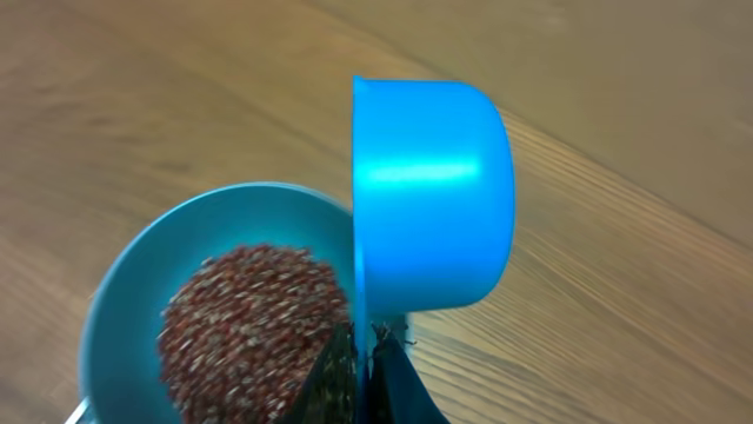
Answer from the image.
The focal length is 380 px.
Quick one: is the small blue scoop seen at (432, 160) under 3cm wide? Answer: no
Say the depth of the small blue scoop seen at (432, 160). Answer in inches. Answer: around 4.0in
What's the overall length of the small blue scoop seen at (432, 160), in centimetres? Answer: around 7.0cm
